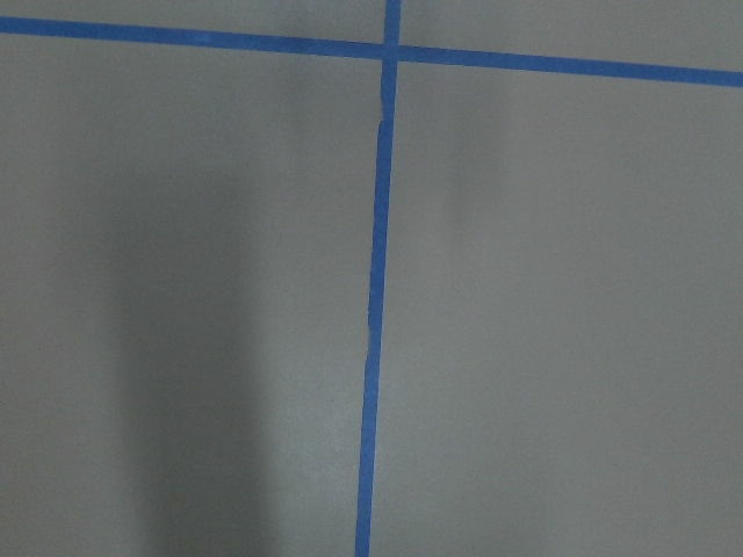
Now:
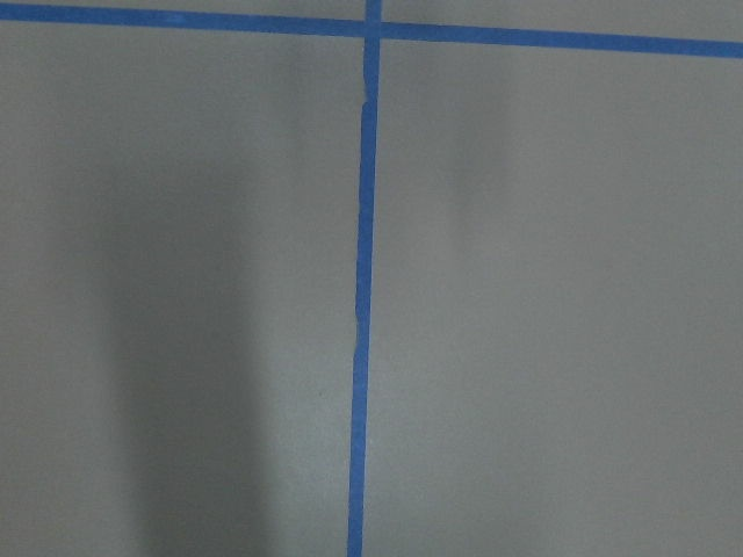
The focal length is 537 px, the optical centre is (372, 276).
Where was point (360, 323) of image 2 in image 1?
[372, 332]
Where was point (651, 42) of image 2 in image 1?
[653, 70]
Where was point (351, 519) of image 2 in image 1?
[358, 523]
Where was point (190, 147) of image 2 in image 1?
[213, 160]
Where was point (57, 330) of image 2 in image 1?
[78, 333]
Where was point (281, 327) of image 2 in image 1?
[296, 335]
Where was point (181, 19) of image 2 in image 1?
[208, 37]
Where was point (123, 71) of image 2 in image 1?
[150, 86]
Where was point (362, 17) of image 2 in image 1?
[381, 41]
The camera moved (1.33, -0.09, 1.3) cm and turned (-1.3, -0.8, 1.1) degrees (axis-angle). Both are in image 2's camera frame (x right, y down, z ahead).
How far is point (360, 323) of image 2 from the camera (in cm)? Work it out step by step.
In image 1: (372, 332)
Lens distortion: small
Corrected for the turn = (372, 332) rotated by (1.3, 0.8, -1.1) degrees = (380, 320)
Shift in x = 380 - 360 = 20 px
Pixels from centre = 380 - 372 = 8 px
Depth = (focal length * move right - pixels from centre * move ahead) / shift = (537 * 1.33 - 8 * 1.3) / 20 = (714.21 - 10.4) / 20 = 703.81 / 20 = 35.2 cm
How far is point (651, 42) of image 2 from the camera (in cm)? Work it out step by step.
In image 1: (653, 70)
Lens distortion: small
Corrected for the turn = (653, 70) rotated by (1.3, 0.8, -1.1) degrees = (661, 49)
Shift in x = 661 - 651 = 10 px
Pixels from centre = 661 - 372 = 289 px
Depth = (focal length * move right - pixels from centre * move ahead) / shift = (537 * 1.33 - 289 * 1.3) / 10 = (714.21 - 375.7) / 10 = 338.51 / 10 = 33.9 cm
